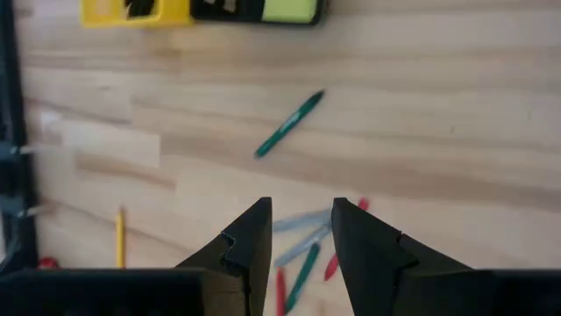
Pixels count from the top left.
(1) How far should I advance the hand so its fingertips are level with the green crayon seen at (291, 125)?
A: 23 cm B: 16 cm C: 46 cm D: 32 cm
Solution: B
